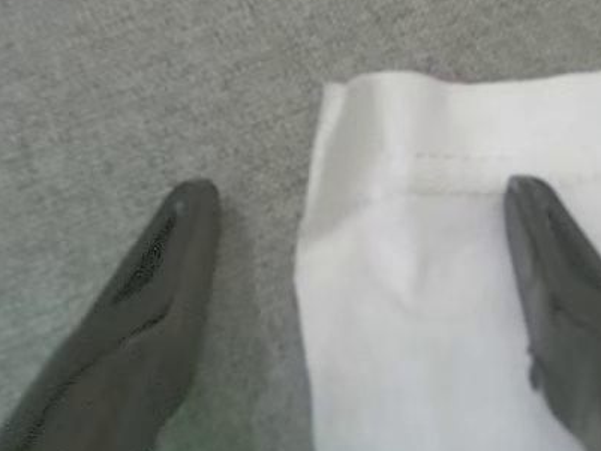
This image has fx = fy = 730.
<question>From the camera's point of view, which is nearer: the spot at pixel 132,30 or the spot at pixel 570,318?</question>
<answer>The spot at pixel 570,318, by the look of it.</answer>
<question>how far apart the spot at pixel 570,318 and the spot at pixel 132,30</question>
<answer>Roughly 8.2cm in a straight line.</answer>
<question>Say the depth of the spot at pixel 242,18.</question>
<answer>12.1cm.</answer>
